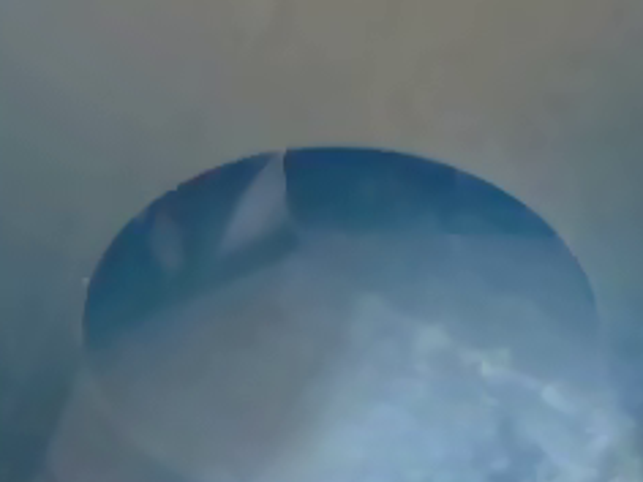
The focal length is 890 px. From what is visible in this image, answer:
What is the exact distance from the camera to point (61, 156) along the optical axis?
0.06 metres

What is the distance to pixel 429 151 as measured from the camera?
0.206ft

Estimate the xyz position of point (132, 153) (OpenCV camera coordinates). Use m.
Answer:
(-0.013, -0.006, 0.063)

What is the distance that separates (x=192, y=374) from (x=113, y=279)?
12 mm

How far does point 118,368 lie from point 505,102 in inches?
1.55

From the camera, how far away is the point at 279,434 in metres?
0.08

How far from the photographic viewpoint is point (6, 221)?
6.7cm

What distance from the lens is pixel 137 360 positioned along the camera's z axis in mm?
76

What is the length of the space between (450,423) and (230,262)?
0.083 ft

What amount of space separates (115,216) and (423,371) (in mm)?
28

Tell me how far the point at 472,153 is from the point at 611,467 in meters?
0.04

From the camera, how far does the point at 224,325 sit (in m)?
0.07

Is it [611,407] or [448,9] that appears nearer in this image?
[448,9]

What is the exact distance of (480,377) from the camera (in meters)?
0.08

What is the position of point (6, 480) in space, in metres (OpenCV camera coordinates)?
(-0.029, 0.022, 0.086)

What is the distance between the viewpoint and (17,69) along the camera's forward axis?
5.9 centimetres

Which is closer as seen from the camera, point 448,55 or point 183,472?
point 448,55

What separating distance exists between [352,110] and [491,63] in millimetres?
10

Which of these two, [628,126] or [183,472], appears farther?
[183,472]

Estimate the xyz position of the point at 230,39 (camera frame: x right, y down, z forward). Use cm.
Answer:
(-0.6, -1.3, 5.8)

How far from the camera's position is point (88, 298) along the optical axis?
0.07 m
